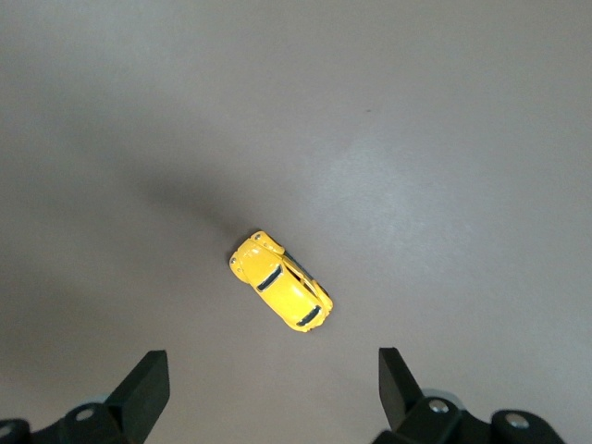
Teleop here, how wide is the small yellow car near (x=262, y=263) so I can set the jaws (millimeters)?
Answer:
43 millimeters
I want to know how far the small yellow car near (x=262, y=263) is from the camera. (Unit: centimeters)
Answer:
30.0 centimeters
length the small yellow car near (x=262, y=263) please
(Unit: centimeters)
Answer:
9.9 centimeters
